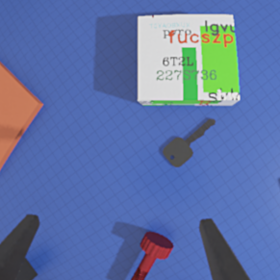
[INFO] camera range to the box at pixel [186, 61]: 19 cm
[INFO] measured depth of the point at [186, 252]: 23 cm
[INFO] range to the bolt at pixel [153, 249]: 20 cm
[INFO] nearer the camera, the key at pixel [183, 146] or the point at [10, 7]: The key at pixel [183, 146]
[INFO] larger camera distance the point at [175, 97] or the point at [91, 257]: The point at [91, 257]
